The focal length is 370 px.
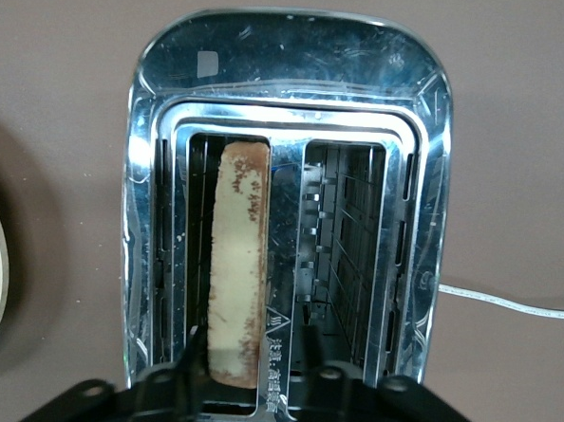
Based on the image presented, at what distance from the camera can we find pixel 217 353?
5.58 inches

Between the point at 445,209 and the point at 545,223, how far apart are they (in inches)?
9.82

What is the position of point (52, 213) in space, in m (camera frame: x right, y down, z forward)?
(-0.221, 0.003, 0.350)

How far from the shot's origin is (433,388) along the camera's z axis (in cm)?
37.6

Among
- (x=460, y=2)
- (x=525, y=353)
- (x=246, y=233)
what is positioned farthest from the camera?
(x=525, y=353)

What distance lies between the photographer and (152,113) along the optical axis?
0.161 metres

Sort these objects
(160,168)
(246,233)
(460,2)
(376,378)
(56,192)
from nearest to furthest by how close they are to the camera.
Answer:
(246,233)
(160,168)
(376,378)
(460,2)
(56,192)

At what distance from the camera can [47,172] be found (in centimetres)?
34.4

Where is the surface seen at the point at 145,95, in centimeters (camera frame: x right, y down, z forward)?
(-6.0, -5.1, 16.0)

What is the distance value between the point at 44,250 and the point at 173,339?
0.252 meters

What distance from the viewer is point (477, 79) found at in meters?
0.329

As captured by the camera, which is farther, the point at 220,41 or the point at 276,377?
the point at 276,377

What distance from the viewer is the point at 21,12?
0.323 metres

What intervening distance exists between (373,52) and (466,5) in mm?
234

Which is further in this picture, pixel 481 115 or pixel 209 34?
pixel 481 115

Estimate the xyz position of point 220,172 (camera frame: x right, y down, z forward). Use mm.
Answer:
(-23, -15, 139)

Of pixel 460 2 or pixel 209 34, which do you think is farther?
pixel 460 2

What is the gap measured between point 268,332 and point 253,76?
117mm

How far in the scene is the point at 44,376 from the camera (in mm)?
376

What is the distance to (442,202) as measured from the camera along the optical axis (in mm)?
170

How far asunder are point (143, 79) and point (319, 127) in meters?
0.080

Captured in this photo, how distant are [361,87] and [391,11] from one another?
214mm

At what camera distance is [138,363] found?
0.180m
